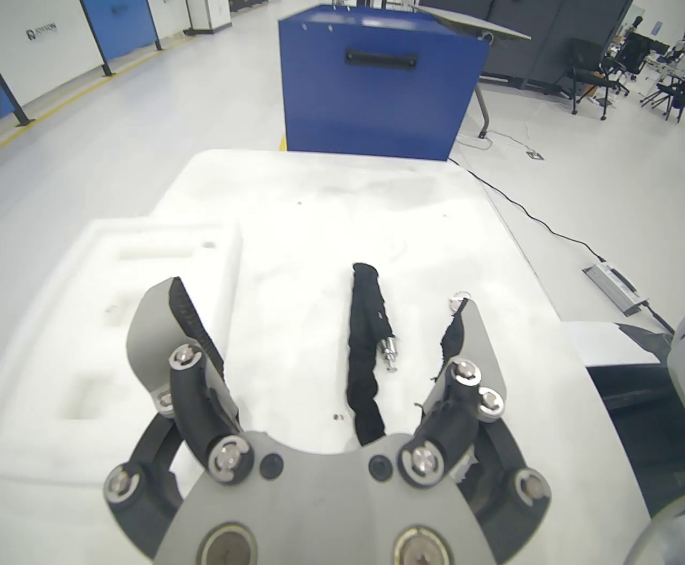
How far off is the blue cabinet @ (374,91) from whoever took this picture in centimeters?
52.0
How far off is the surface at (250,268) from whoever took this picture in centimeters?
34.7
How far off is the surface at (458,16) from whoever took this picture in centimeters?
174.5
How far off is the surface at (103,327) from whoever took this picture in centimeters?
24.8
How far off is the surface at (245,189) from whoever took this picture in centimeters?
46.3
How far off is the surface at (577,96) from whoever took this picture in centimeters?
324.6
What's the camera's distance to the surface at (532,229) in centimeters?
144.1
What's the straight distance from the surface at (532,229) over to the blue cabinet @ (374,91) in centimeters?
143.0
